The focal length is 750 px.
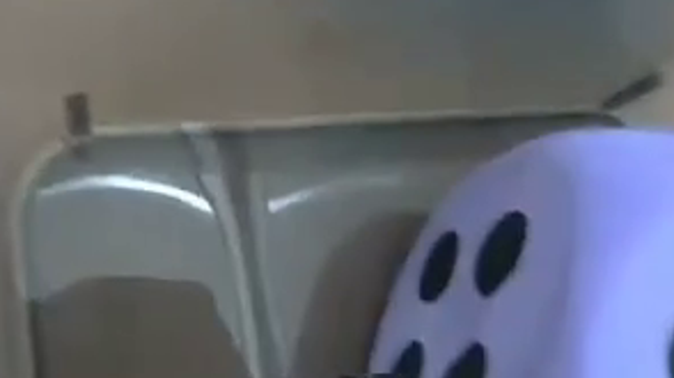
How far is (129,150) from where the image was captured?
0.589ft

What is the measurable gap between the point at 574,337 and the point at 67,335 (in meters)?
0.113

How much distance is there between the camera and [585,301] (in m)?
0.112

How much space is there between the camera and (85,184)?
0.574ft

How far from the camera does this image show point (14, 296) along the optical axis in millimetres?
164

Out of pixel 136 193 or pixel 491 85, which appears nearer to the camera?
pixel 136 193

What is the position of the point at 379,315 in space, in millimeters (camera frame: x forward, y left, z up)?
(191, -11, -33)

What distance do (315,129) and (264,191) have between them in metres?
0.022

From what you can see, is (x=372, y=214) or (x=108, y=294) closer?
(x=108, y=294)

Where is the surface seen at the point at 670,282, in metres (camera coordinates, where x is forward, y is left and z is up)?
(0.114, -0.050, -0.014)

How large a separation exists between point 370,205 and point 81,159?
7.4cm

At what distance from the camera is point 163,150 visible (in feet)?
0.599

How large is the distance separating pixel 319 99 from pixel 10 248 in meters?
0.086

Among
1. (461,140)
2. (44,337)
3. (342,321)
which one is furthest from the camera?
(461,140)

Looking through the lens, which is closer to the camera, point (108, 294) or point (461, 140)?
point (108, 294)

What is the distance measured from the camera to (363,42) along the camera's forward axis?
0.673ft

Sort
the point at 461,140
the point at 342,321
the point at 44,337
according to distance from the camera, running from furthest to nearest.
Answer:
the point at 461,140
the point at 342,321
the point at 44,337

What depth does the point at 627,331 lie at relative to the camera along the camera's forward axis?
0.362 ft

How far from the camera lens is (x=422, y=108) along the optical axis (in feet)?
0.681

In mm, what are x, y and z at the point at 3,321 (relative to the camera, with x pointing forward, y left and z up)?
(162, 76, -30)

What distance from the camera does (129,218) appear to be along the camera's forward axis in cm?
17.6

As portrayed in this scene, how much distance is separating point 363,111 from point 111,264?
0.077 metres

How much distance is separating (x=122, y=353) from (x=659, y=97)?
0.578 feet
